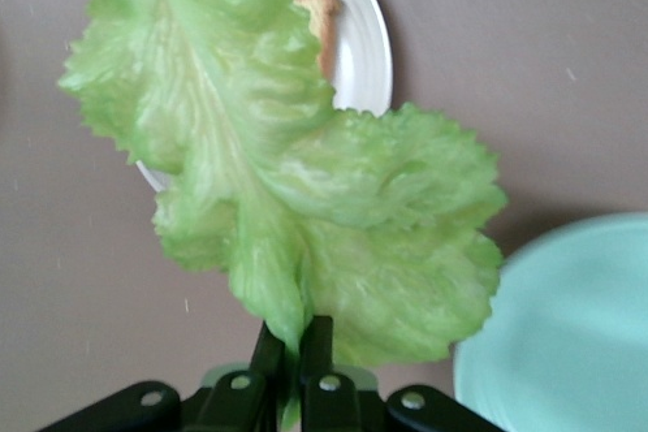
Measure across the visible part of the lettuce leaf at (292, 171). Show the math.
True size ≈ 14.8 cm
Edge pixels: (91, 0), (477, 328)
Size in the image = √((477 − 91)² + (328 − 0)²) = 507 px
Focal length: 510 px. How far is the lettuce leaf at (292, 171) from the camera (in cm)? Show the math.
Distance from the camera = focal length × true size ÷ size in the image = 510 × 14.8 ÷ 507 = 14.9 cm
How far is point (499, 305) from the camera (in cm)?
28.9
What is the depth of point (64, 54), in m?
0.398
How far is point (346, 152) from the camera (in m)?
0.134
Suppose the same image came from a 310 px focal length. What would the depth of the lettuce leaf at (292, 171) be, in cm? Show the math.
Distance from the camera = focal length × true size ÷ size in the image = 310 × 14.8 ÷ 507 = 9.0 cm
